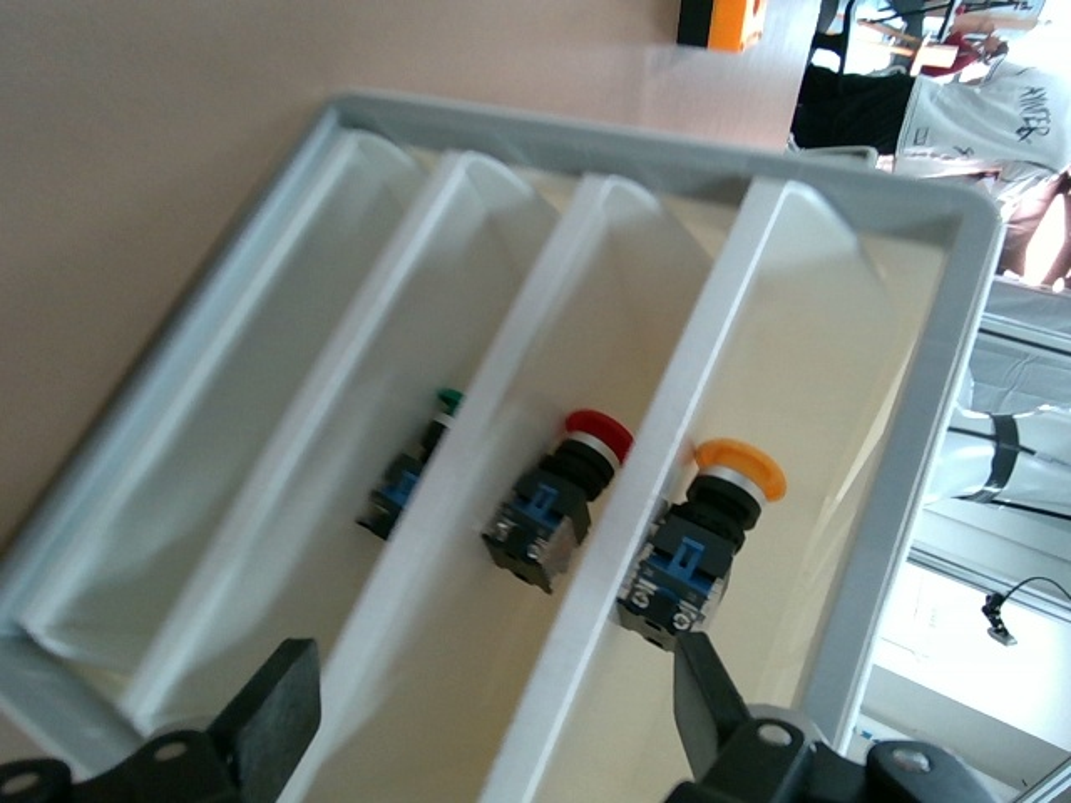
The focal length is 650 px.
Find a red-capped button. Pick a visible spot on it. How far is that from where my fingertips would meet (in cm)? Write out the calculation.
Where the fingertips would meet: at (500, 653), depth ≈ 16.4 cm
Red-capped button: at (561, 496), depth ≈ 23.1 cm
Forward = object depth - fingertip depth = 23.1 - 16.4 = 6.7 cm
Right of the fingertips ≈ 1.8 cm
Down from the fingertips ≈ -3.1 cm
Total distance = sqrt(forward^2 + right^2 + down^2) = sqrt(6.7^2 + 1.8^2 + (-3.1)^2) = 7.6 cm
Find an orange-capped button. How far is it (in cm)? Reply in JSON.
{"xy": [710, 519], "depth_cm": 21.1}
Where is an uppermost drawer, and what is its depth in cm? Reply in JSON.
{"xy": [835, 383], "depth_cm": 25.9}
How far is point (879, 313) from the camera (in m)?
0.24
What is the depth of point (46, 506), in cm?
26.0
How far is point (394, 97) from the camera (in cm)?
30.6
